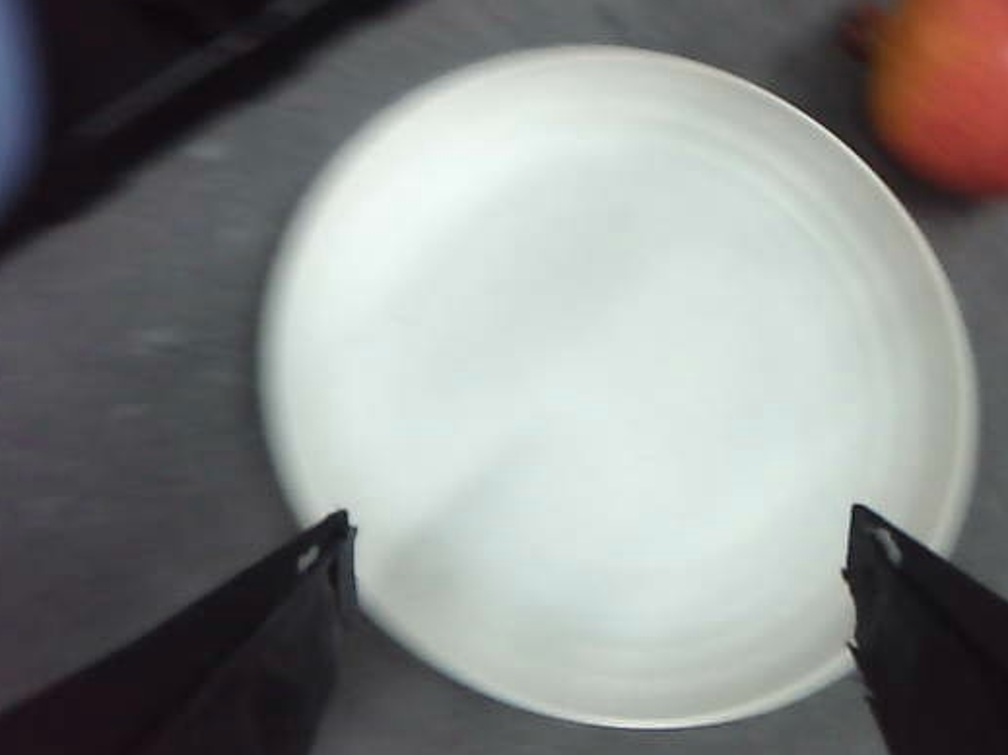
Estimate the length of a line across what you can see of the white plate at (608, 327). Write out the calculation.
Physical size ≈ 20.7 cm
Opposite edges: (401, 641), (824, 132)
Size in the image = √((824 − 401)² + (641 − 132)²) = 662 px
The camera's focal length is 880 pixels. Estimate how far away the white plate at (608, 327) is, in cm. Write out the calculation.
Depth = focal length × physical size / size in the image = 880 × 20.7 / 662 = 27.5 cm
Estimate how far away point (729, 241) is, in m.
0.301
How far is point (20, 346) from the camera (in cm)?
27.2
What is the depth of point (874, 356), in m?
0.288
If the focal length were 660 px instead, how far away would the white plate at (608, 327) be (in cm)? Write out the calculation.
Depth = focal length × physical size / size in the image = 660 × 20.7 / 662 = 20.6 cm
